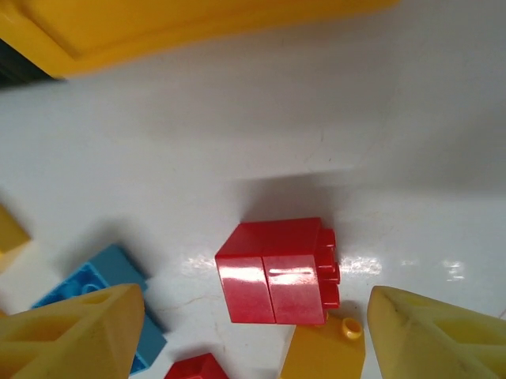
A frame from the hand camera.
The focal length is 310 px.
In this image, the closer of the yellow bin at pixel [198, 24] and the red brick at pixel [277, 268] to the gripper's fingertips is the red brick.
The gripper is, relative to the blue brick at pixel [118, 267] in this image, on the right.
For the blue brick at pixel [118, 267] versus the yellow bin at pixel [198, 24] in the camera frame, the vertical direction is down.
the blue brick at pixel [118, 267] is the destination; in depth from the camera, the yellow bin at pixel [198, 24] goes farther
